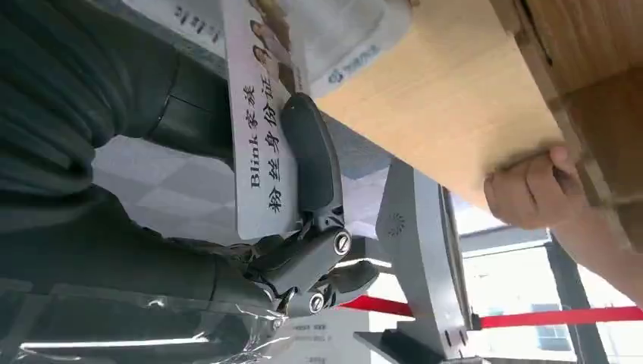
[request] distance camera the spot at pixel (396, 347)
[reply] 1139mm.
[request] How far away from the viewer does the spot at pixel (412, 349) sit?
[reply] 1122mm.
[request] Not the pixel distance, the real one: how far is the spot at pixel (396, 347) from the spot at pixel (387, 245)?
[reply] 356mm.
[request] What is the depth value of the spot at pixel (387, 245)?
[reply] 1246mm.
